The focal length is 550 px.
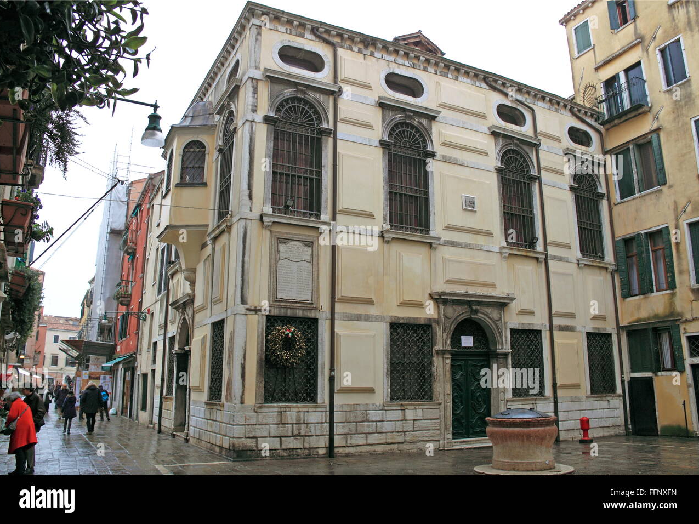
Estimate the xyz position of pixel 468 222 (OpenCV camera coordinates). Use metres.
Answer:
(3.34, -1.12, 15.56)

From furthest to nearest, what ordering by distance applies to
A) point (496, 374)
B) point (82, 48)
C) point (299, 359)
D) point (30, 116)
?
point (496, 374) → point (299, 359) → point (30, 116) → point (82, 48)

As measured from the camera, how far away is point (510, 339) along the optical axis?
1549 centimetres

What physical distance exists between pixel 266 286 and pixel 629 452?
30.6ft

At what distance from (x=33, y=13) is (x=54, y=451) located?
1215 cm

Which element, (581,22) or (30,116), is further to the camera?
(581,22)

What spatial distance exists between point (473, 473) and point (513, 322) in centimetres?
656

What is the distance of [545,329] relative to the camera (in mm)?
16202

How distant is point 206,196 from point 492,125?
28.5ft

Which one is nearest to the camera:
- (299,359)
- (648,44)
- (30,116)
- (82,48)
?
(82,48)

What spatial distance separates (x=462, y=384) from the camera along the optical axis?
14.7 m

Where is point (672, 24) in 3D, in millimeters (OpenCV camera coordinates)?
(10218, -7521, 17557)

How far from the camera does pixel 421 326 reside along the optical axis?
14.3 metres

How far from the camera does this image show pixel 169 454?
41.8ft

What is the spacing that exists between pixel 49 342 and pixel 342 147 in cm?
7972

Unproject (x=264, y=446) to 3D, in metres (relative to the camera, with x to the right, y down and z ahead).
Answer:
(-1.82, 3.95, 11.85)

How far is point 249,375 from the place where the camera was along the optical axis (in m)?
12.0

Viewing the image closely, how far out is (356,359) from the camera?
518 inches

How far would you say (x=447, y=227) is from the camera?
15179mm

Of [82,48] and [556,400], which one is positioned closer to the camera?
[82,48]

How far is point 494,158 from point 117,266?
35.3m

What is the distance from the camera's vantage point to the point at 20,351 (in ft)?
104
